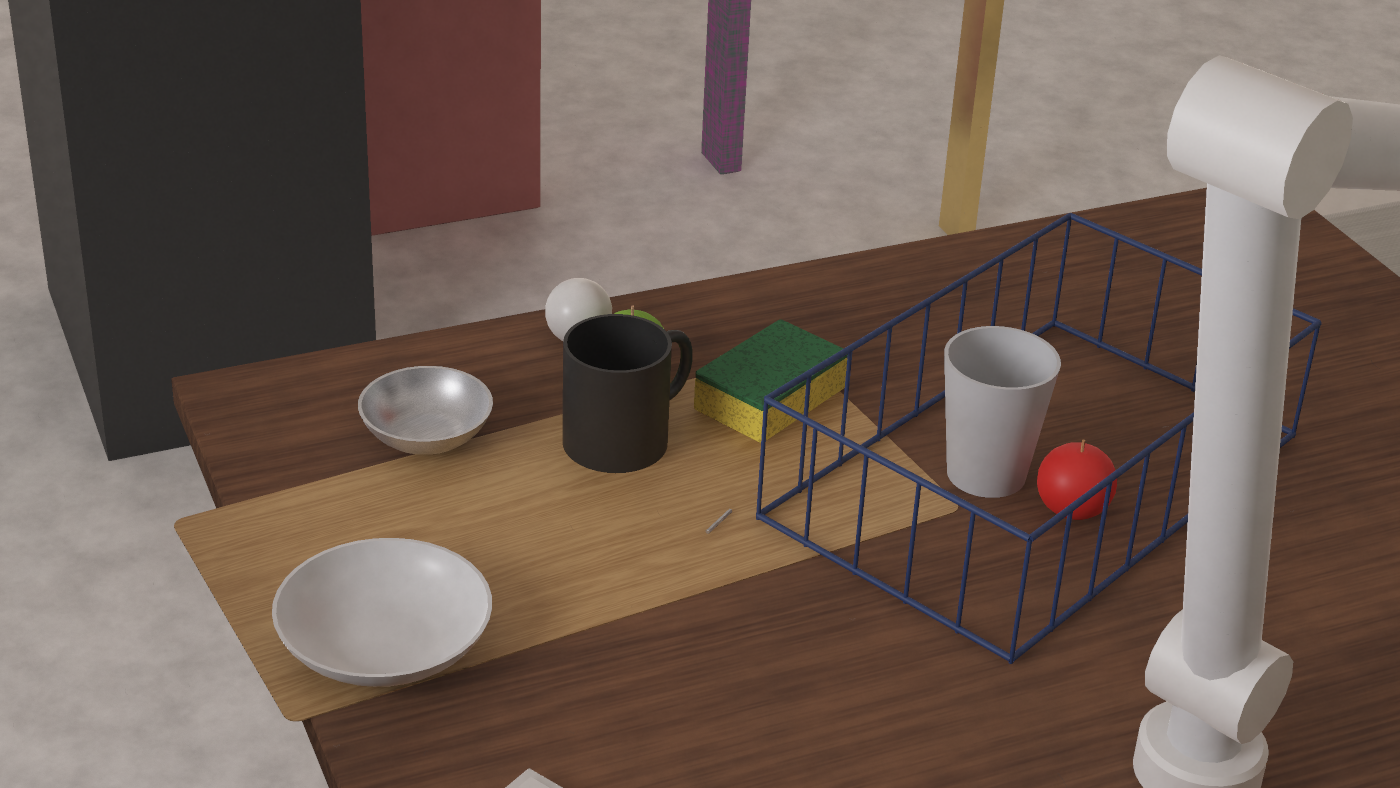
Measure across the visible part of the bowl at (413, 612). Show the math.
Physical size ≈ 15.0 cm
Opposite edges: (272, 612), (490, 612)
Size in the image = 490 - 272 = 218 px
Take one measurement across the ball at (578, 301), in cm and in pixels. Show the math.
Physical size ≈ 5.3 cm
Opposite edges: (547, 319), (602, 289)
Size in the image = √((602 - 547)² + (319 - 289)²) = 63 px
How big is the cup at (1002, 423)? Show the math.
Physical size ≈ 13.2 cm
Opposite edges: (1002, 327), (1002, 496)
Size in the image = 496 - 327 = 169 px
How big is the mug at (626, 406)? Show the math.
Physical size ≈ 12.5 cm
Opposite edges: (626, 472), (628, 315)
Size in the image = √((628 - 626)² + (472 - 315)²) = 157 px
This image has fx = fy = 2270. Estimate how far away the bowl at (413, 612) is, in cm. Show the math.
Depth = focal length · physical size / size in the image = 2270 · 15.0 / 218 = 156.2 cm
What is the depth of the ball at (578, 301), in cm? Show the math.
Depth = focal length · physical size / size in the image = 2270 · 5.3 / 63 = 191.0 cm
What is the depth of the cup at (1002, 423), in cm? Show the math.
Depth = focal length · physical size / size in the image = 2270 · 13.2 / 169 = 177.3 cm
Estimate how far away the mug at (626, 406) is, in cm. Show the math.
Depth = focal length · physical size / size in the image = 2270 · 12.5 / 157 = 180.7 cm
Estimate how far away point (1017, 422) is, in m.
1.72
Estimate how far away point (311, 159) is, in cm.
309.1
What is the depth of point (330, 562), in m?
1.62
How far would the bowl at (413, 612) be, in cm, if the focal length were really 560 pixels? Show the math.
Depth = focal length · physical size / size in the image = 560 · 15.0 / 218 = 38.5 cm
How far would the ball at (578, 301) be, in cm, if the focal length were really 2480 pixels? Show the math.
Depth = focal length · physical size / size in the image = 2480 · 5.3 / 63 = 208.6 cm
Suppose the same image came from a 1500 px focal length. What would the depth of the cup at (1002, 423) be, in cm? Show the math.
Depth = focal length · physical size / size in the image = 1500 · 13.2 / 169 = 117.2 cm
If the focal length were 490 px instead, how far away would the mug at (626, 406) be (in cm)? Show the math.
Depth = focal length · physical size / size in the image = 490 · 12.5 / 157 = 39.0 cm
